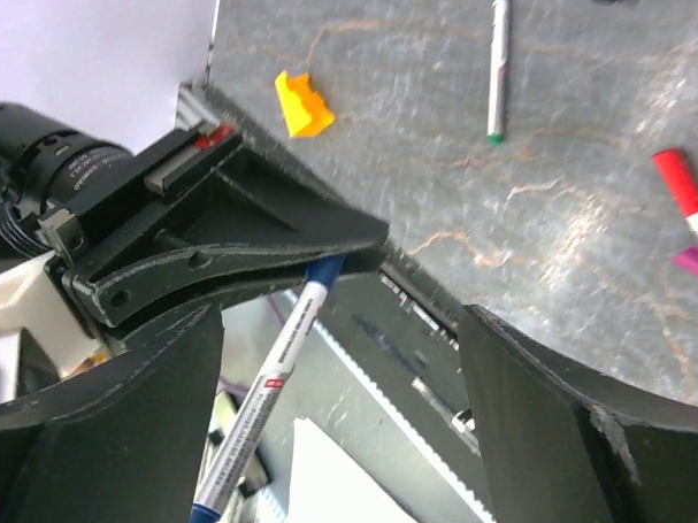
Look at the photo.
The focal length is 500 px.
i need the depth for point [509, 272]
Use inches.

15.3 in

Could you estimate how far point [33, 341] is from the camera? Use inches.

7.4 in

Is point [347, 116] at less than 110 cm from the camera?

Yes

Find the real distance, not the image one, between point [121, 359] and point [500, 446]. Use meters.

0.079 m

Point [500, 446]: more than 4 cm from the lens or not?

Yes

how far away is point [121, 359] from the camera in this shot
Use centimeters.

9.5 cm

